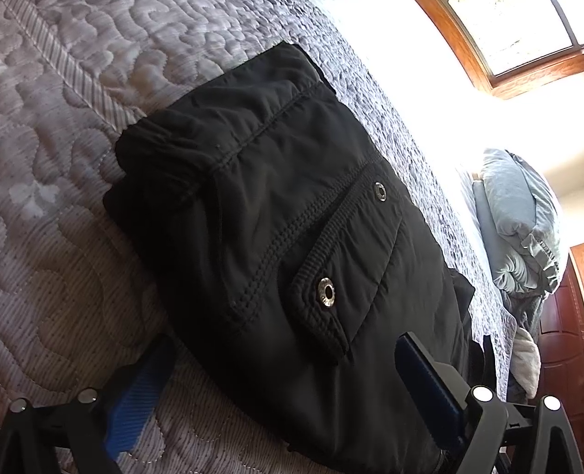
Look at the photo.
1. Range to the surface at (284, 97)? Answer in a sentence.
Looking through the camera, the surface at (284, 97) is about 12.9cm away.
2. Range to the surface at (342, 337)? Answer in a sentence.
Looking through the camera, the surface at (342, 337) is about 10.8cm away.
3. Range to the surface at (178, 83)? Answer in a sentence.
Looking through the camera, the surface at (178, 83) is about 13.9cm away.
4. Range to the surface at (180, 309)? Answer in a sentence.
Looking through the camera, the surface at (180, 309) is about 10.0cm away.
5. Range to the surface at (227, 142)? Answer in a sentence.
Looking through the camera, the surface at (227, 142) is about 9.5cm away.
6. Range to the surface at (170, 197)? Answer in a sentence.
Looking through the camera, the surface at (170, 197) is about 8.2cm away.
